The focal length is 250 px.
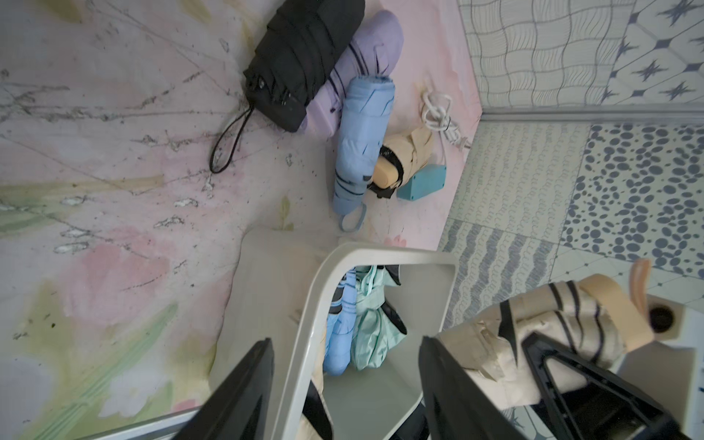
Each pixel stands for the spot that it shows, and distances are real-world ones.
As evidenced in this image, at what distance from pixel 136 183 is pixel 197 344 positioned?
0.514 ft

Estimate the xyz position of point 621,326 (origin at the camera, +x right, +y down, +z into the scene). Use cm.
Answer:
(20.5, 7.9, 18.4)

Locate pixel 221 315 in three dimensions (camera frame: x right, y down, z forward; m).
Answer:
(-0.132, 0.100, 0.260)

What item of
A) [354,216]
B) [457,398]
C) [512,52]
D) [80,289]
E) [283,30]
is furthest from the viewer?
[512,52]

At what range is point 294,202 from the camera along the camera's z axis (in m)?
0.301

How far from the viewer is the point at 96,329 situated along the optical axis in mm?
187

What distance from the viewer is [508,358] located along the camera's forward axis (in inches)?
7.38

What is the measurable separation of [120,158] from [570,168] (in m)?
0.904

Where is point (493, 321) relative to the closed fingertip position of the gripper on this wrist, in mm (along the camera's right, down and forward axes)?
(120, 32, 107)

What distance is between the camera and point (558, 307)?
0.195 m

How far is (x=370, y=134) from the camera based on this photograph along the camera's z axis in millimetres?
270

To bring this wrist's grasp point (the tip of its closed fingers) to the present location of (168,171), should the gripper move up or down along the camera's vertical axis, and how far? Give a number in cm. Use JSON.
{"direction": "up", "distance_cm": 8.2}

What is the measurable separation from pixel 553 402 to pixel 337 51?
330 mm

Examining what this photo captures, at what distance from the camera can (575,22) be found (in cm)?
48.6

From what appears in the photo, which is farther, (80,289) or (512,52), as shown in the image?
(512,52)

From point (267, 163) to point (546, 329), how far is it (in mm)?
282

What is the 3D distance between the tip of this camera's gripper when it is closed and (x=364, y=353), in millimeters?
282

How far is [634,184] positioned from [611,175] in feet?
0.146

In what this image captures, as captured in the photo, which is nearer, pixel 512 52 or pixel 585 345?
pixel 585 345

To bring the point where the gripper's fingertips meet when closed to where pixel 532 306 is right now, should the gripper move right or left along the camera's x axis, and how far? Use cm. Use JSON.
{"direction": "right", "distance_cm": 15.0}

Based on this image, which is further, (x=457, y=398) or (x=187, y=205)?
(x=187, y=205)

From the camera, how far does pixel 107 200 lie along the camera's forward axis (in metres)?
0.177

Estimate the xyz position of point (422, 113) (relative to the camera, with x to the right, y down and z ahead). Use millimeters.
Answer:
(146, -182, 476)

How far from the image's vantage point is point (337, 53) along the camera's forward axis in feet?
0.827

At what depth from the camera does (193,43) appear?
0.194 meters

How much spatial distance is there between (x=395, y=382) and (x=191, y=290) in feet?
1.049

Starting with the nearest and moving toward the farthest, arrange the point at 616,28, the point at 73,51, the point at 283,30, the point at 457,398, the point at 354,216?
the point at 457,398
the point at 73,51
the point at 283,30
the point at 354,216
the point at 616,28
